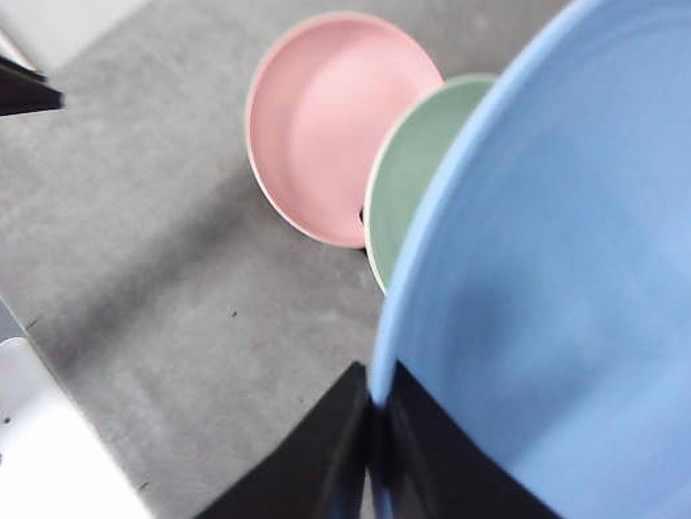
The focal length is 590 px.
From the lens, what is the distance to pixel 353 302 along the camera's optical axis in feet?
1.782

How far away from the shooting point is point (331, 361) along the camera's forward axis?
0.520 m

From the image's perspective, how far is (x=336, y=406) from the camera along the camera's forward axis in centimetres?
10.1

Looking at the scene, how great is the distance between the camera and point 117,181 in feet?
2.244

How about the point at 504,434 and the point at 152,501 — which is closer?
the point at 504,434

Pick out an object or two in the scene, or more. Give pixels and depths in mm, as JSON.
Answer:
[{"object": "blue plate", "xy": [600, 268], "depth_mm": 161}, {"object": "bench", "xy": [167, 256], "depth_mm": 615}]

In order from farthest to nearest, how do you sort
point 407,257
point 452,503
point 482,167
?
1. point 482,167
2. point 407,257
3. point 452,503

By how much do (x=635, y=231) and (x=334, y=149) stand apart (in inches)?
15.62

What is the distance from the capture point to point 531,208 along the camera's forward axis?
0.475 feet

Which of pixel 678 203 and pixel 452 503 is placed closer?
pixel 452 503

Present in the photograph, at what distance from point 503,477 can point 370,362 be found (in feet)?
1.429

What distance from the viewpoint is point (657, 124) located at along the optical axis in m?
0.148

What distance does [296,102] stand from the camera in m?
0.526

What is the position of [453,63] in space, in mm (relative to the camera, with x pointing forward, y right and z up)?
(655, 121, 220)

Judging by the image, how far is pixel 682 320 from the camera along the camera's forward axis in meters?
0.177

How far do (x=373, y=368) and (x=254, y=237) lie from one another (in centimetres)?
50.5

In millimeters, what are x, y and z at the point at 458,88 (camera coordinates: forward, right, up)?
(421, 82, 123)

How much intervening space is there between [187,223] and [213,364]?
0.166 m
